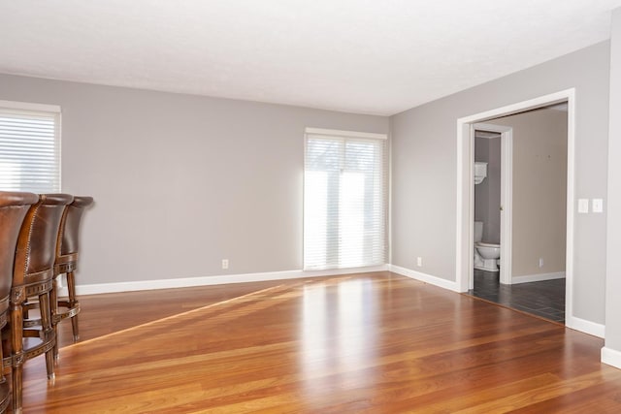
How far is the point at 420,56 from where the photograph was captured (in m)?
3.60

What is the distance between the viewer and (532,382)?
2383 millimetres

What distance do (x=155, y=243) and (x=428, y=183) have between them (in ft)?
12.6

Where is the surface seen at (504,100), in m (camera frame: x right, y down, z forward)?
(2.16, -1.19, 4.12)

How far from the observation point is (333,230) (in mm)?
5695

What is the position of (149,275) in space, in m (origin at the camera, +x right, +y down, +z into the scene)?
(-2.08, 0.89, 4.79)

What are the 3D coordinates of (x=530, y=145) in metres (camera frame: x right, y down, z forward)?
(3.16, -0.88, 5.31)

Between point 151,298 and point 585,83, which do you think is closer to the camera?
point 585,83

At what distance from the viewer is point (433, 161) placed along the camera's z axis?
5.24 metres

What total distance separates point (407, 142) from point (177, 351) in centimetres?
443

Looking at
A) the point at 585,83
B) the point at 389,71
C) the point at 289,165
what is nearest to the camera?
the point at 585,83

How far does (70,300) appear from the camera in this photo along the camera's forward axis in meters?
2.94

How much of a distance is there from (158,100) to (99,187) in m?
1.33

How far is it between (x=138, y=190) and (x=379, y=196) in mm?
3606

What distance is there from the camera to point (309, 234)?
5.55 meters

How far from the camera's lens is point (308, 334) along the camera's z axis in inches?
127

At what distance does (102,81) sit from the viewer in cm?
443

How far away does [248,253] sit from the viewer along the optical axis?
5.25 meters

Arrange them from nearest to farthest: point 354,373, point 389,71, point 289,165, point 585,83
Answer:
point 354,373, point 585,83, point 389,71, point 289,165

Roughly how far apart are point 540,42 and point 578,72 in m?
0.50

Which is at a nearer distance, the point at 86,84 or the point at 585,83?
the point at 585,83

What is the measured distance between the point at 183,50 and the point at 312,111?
246cm

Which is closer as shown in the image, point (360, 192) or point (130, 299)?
point (130, 299)
